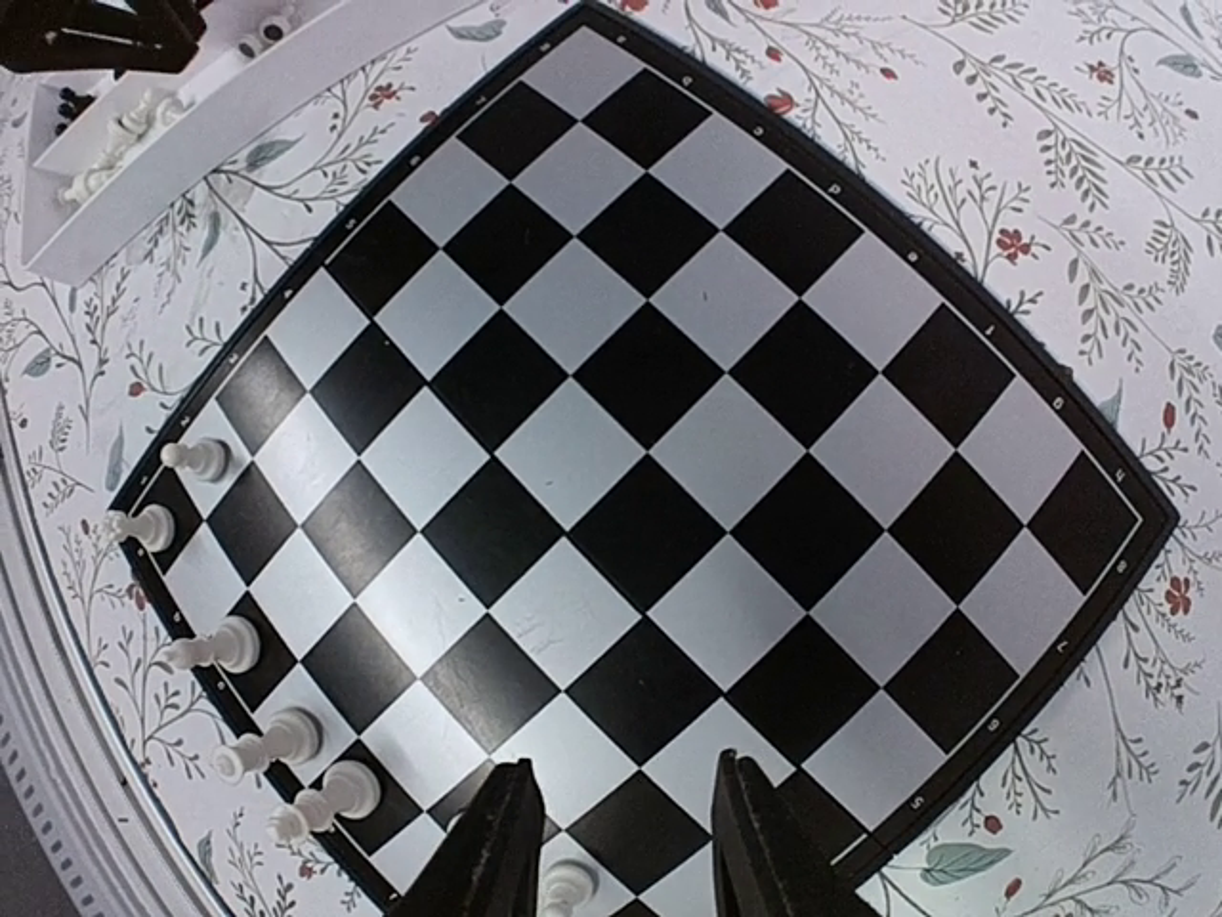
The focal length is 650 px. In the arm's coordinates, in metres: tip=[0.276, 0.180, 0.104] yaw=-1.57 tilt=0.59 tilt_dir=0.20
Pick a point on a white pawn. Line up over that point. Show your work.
White pawn: at (291, 740)
Spot straight below the gripper: (660, 682)
Error right in the image ≈ -0.115 m
Error up in the image ≈ -0.024 m
Image right, in the arm's axes = (cos(yaw), sin(yaw)) = (cos(-1.57), sin(-1.57)) = (0.001, -1.000)
Image up, in the arm's axes = (-sin(yaw), cos(yaw)) = (1.000, 0.001)
Move = error right × image right + error up × image up = -0.115 × (0.001, -1.000) + (-0.024) × (1.000, 0.001) = (-0.024, 0.115) m
Target = tip + move = (0.276, 0.180) + (-0.024, 0.115) = (0.252, 0.295) m
Length of the move = √((-0.024)² + 0.115²) = 0.117 m
Lined up before moving (within 0.02 m)? 0.117 ≥ 0.02, so no
